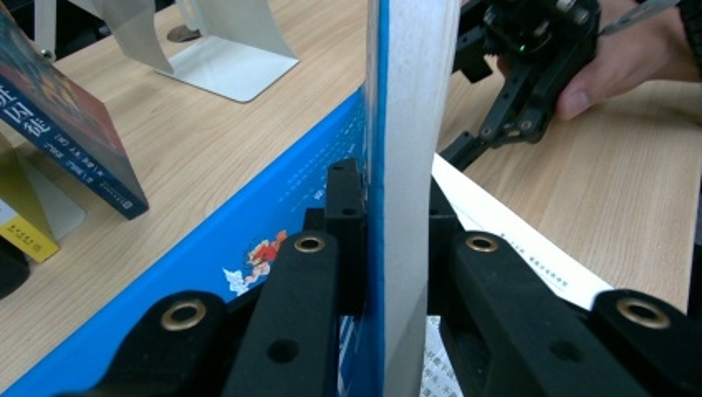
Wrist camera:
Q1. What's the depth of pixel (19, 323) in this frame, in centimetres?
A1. 21.0

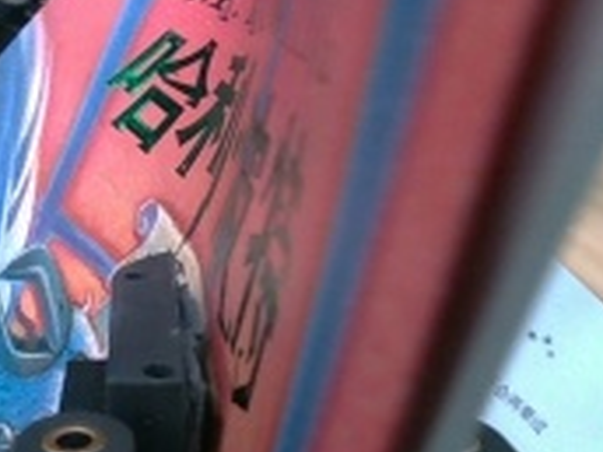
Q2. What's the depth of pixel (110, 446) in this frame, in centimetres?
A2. 6.7

